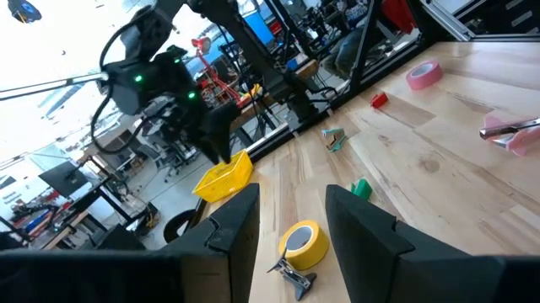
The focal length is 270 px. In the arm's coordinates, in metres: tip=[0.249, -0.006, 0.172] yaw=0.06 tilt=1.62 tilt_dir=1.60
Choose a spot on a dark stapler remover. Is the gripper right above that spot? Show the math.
Dark stapler remover: pixel (294, 276)
Going straight down, the gripper lands: below the image
Offset right in the image ≈ -0.094 m
Offset up in the image ≈ 0.170 m
Image right, in the arm's axes = (cos(yaw), sin(yaw)) = (cos(0.06), sin(0.06)) = (0.998, 0.060)
Image up, in the arm's axes = (-sin(yaw), cos(yaw)) = (-0.060, 0.998)
Move = offset right × image right + offset up × image up = -0.094 × (0.998, 0.060) + 0.170 × (-0.060, 0.998) = (-0.104, 0.164) m
Target = tip + move = (0.249, -0.006) + (-0.104, 0.164) = (0.145, 0.158) m
Length of the move = √((-0.104)² + 0.164²) = 0.194 m
Lined up (within 0.02 m)? 0.194 ≥ 0.02, so no
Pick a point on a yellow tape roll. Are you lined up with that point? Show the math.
Yellow tape roll: pixel (303, 242)
Going straight down, the gripper lands: below the image
Offset right in the image ≈ -0.067 m
Offset up in the image ≈ 0.199 m
Image right, in the arm's axes = (cos(yaw), sin(yaw)) = (cos(0.06), sin(0.06)) = (0.998, 0.060)
Image up, in the arm's axes = (-sin(yaw), cos(yaw)) = (-0.060, 0.998)
Move = offset right × image right + offset up × image up = -0.067 × (0.998, 0.060) + 0.199 × (-0.060, 0.998) = (-0.079, 0.195) m
Target = tip + move = (0.249, -0.006) + (-0.079, 0.195) = (0.170, 0.189) m
Length of the move = √((-0.079)² + 0.195²) = 0.210 m
Lined up (within 0.02 m)? 0.210 ≥ 0.02, so no
